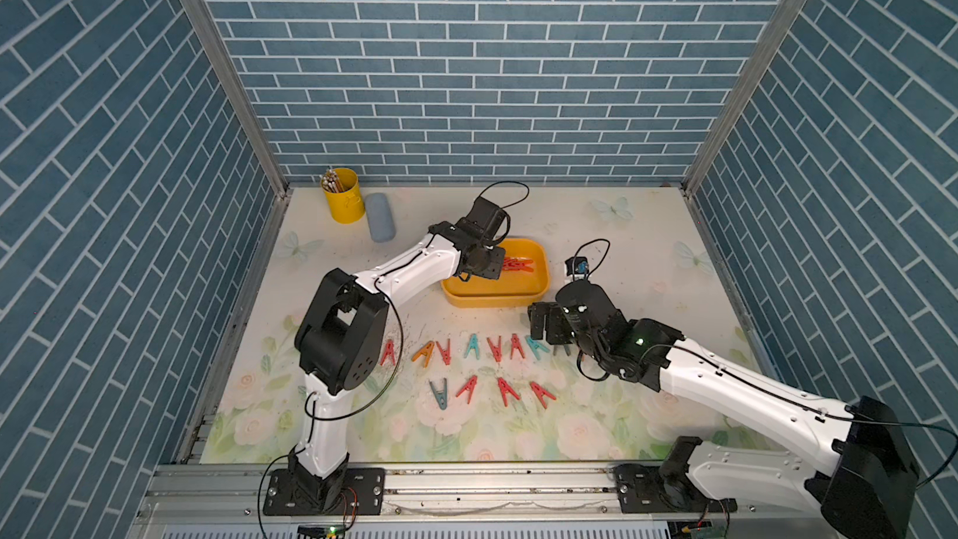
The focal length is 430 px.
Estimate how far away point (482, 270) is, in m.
0.832
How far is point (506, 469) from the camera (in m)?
0.787
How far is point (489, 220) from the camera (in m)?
0.757
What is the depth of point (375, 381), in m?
0.878
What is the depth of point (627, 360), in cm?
56.4
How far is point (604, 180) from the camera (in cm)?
126.3
